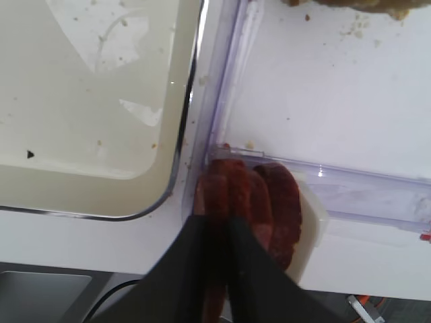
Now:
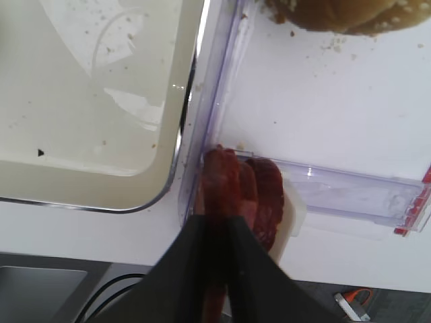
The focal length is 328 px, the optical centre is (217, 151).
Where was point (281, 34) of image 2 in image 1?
[294, 18]
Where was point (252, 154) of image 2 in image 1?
[262, 154]
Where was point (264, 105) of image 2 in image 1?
[275, 99]
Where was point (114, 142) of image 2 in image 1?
[110, 143]
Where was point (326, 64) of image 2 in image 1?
[346, 52]
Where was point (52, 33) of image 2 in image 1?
[38, 21]
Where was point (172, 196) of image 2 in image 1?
[175, 201]
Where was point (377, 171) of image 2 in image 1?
[402, 171]
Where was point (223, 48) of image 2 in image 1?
[229, 36]
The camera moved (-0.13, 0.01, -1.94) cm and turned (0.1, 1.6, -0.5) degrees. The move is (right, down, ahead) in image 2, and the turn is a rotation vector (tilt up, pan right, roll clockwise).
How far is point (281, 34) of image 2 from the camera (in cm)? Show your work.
In image 1: (294, 18)
Lens distortion: small
With the camera's turn undone = (294, 18) rotated by (-0.1, -1.6, 0.5) degrees = (285, 20)
Disparity in y = 20 - 34 = -14 px
Pixels from centre = 20 - 151 = -131 px
Depth = (focal length * move down - pixels from centre * move ahead) / disparity = (328 * 0.01 - (-131) * (-1.94)) / (-14) = (3.28 - 254.14) / (-14) = -250.86 / (-14) = 17.9 cm
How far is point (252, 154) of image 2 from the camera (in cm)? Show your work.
In image 1: (262, 154)
Lens distortion: small
With the camera's turn undone = (262, 154) rotated by (-0.1, -1.6, 0.5) degrees = (253, 155)
Disparity in x = 253 - 252 = 1 px, too small to triangulate
Estimated depth: about 20.7 cm
